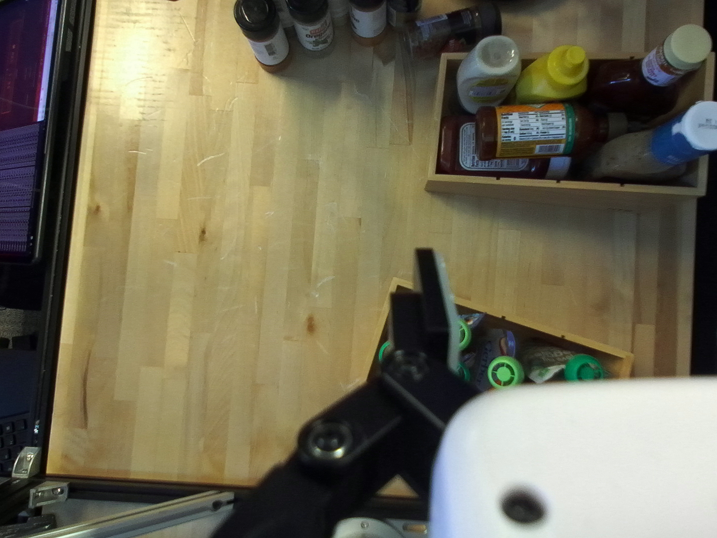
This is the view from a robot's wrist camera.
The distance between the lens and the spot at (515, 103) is 55.7 centimeters.
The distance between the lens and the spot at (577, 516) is 6.8 centimeters.
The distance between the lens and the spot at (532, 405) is 8.8 centimeters.
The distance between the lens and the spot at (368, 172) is 64.4 centimeters.
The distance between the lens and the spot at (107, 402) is 64.5 centimeters.
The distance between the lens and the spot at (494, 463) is 7.8 centimeters.
